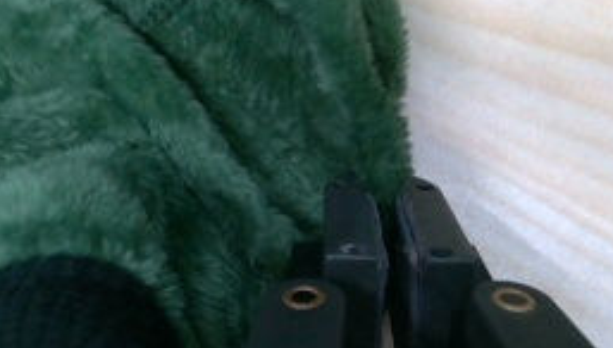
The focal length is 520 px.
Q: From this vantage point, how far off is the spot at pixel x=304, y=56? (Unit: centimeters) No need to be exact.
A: 9cm.
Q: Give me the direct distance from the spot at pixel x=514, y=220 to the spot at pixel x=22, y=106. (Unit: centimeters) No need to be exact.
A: 10cm.
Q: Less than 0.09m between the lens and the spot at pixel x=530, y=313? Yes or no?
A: Yes.
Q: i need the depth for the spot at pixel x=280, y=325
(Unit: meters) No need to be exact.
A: 0.06m.
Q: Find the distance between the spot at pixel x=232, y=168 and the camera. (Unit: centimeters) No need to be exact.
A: 9cm.
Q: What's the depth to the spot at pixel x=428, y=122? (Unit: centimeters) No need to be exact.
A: 12cm.
